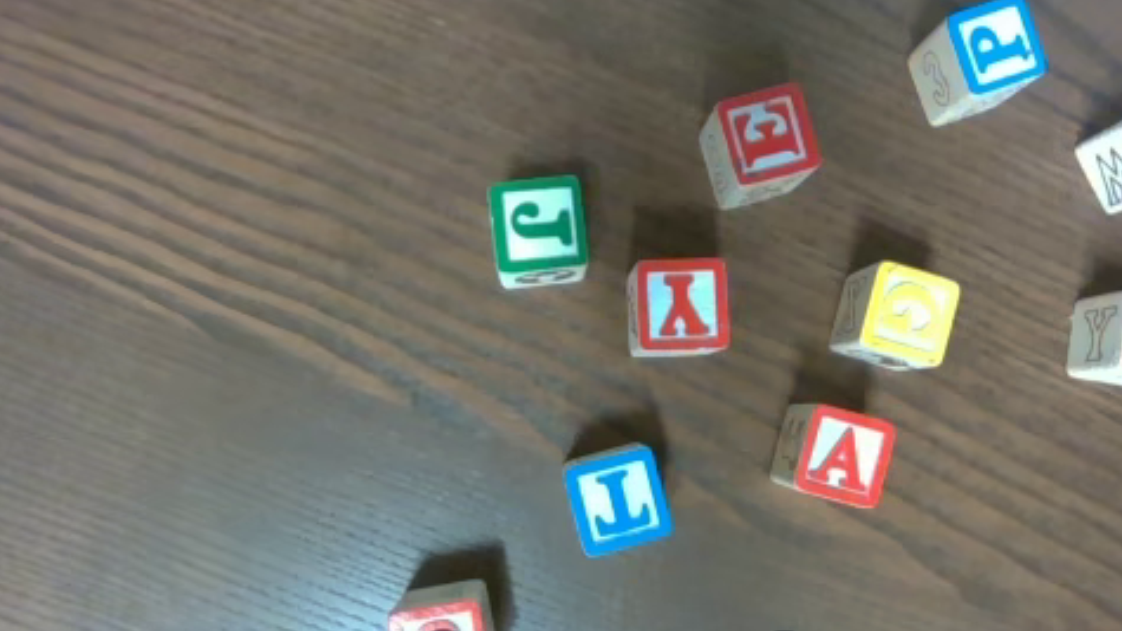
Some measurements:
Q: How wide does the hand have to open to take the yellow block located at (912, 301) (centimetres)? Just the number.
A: 2.9
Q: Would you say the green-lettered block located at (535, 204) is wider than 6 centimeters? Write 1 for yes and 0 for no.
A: 0
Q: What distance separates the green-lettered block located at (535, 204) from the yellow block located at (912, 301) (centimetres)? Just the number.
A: 13.1
